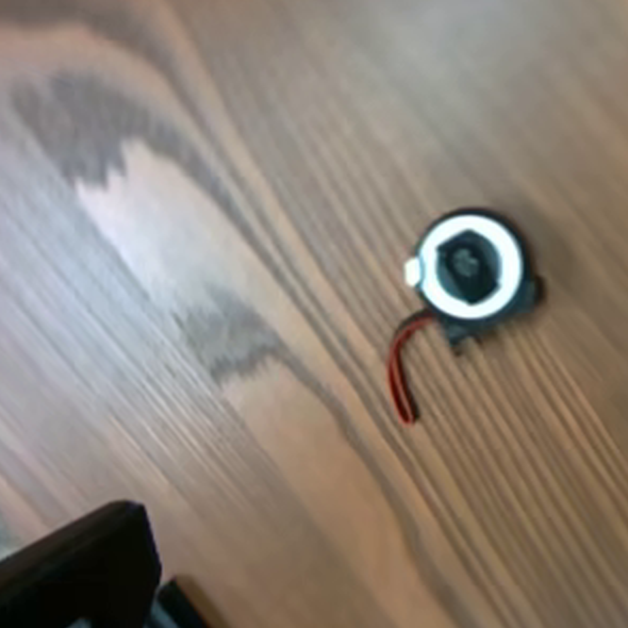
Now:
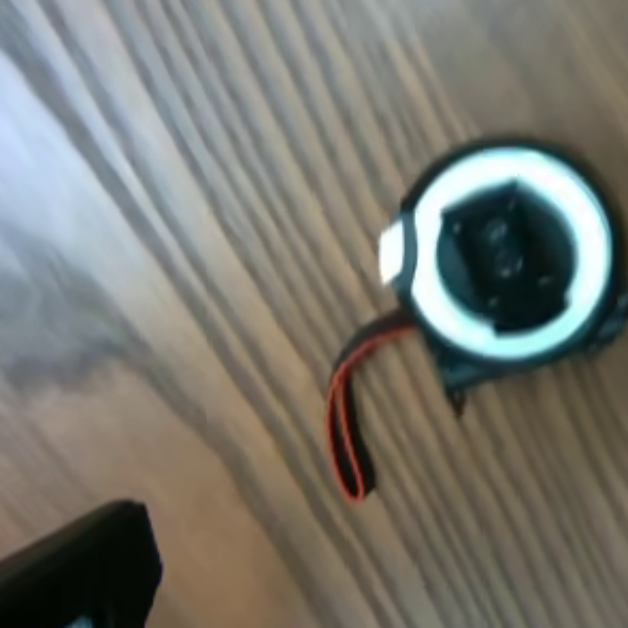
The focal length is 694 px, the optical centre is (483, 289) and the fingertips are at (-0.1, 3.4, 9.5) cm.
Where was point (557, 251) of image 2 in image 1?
[492, 260]
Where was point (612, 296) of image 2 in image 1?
[524, 280]
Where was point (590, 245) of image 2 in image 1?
[509, 255]
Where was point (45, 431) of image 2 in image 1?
[231, 403]
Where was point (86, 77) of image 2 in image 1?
[250, 204]
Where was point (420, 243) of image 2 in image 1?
[426, 265]
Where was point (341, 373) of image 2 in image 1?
[393, 348]
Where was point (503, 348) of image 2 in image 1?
[473, 311]
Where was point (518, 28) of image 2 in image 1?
[469, 154]
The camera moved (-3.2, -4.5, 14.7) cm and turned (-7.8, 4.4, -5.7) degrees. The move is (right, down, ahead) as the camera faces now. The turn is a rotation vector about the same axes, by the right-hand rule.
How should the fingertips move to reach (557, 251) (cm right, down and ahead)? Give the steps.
Match in image 1: (492, 260)
Lens distortion: small
With the camera's turn undone = (492, 260) rotated by (7.8, -4.4, 5.7) degrees = (446, 163)
Disparity in x = 446 - 557 = -111 px
Pixels from centre = 446 - 483 = -37 px
Depth = (focal length * move right - pixels from centre * move ahead) / disparity = (694 * (-3.2) - (-37) * 14.7) / (-111) = (-2220.8 - (-543.9)) / (-111) = -1676.9 / (-111) = 15.1 cm
Right of the camera = (x - centre x) * depth / focal length = (557 - 483) * 15.1 / 694 = 1.6 cm
Down from the camera = (y - centre y) * depth / focal length = (251 - 289) * 15.1 / 694 = -0.8 cm
From the fingertips = (right, down, depth) - fingertips = (1.6, -0.8, 15.1) - (-0.1, 3.4, 9.5) = (1.7, -4.2, 5.6) cm
Would closing now pinch that exact spot? no
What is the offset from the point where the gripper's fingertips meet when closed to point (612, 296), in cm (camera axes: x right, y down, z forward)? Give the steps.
Match in image 1: (524, 280)
Lens distortion: small
With the camera's turn undone = (524, 280) rotated by (7.8, -4.4, 5.7) degrees = (476, 186)
Disparity in x = 476 - 612 = -136 px
Pixels from centre = 476 - 483 = -7 px
Depth = (focal length * move right - pixels from centre * move ahead) / disparity = (694 * (-3.2) - (-7) * 14.7) / (-136) = (-2220.8 - (-102.9)) / (-136) = -2117.9 / (-136) = 15.6 cm
Right of the camera = (x - centre x) * depth / focal length = (612 - 483) * 15.6 / 694 = 2.9 cm
Down from the camera = (y - centre y) * depth / focal length = (296 - 289) * 15.6 / 694 = 0.2 cm
From the fingertips = (right, down, depth) - fingertips = (2.9, 0.2, 15.6) - (-0.1, 3.4, 9.5) = (3.0, -3.2, 6.1) cm
Would closing now pinch that exact spot? no
